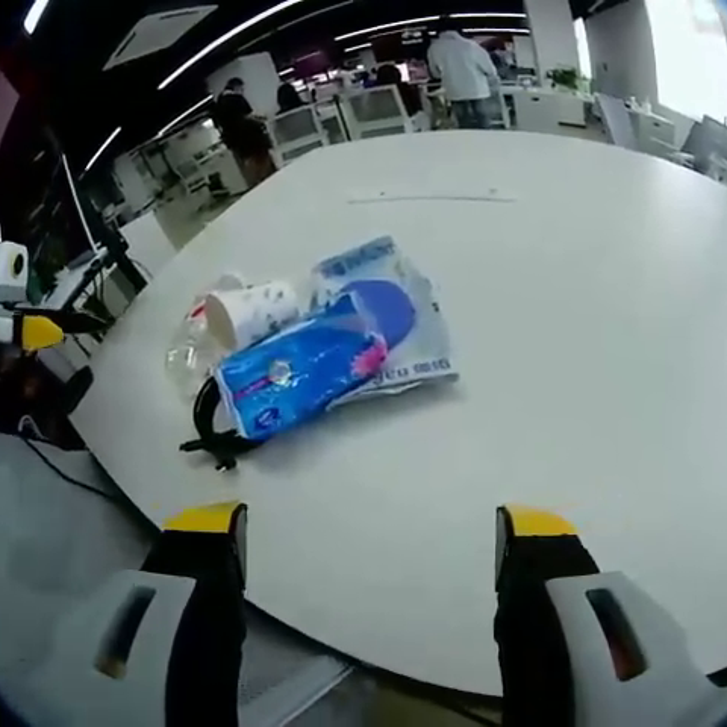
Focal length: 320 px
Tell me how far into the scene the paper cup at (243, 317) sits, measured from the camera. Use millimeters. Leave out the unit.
273
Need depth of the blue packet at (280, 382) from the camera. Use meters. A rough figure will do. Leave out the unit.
0.24
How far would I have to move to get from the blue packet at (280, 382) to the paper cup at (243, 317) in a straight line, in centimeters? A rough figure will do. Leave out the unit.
8
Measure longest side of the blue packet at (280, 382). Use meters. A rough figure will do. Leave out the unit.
0.13
